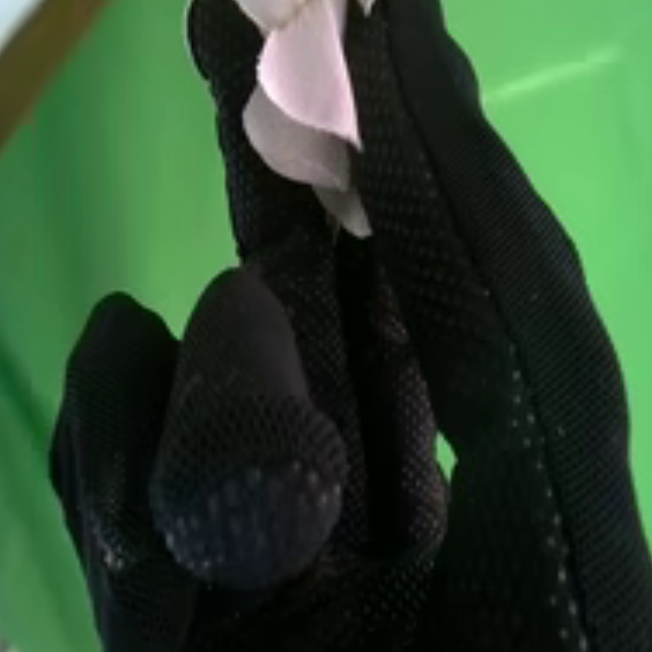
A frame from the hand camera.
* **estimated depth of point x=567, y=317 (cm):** 6
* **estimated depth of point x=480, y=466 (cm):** 6
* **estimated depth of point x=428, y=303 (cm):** 7
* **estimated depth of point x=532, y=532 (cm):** 6
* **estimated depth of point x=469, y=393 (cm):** 7
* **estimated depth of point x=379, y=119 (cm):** 7
